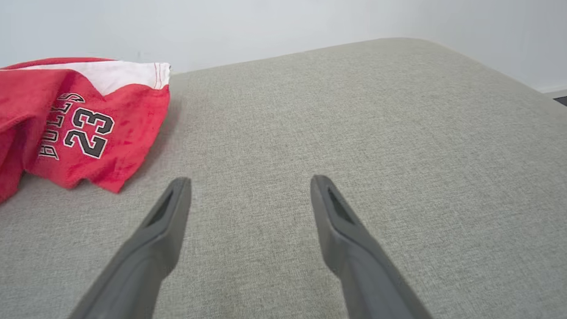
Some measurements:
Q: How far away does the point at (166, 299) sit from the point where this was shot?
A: 16.3 centimeters.
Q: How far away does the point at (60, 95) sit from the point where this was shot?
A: 23.7 centimeters.
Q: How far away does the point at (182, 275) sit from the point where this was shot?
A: 17.4 centimeters.
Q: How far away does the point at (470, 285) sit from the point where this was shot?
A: 16.0 centimeters.
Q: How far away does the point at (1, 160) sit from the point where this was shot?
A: 21.1 centimeters.
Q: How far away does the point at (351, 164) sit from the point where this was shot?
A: 23.5 centimeters.
